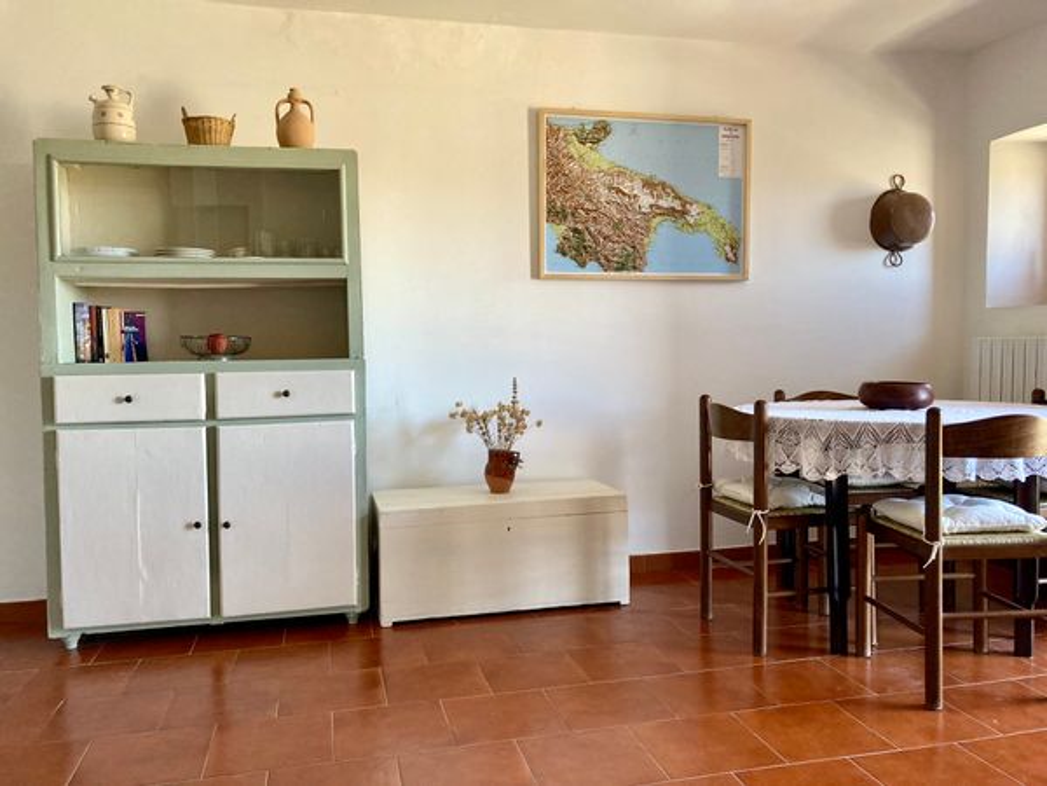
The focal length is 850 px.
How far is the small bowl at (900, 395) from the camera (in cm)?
308.8
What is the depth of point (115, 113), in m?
2.921
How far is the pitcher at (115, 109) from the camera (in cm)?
299.1
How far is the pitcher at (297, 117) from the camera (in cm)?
313.0
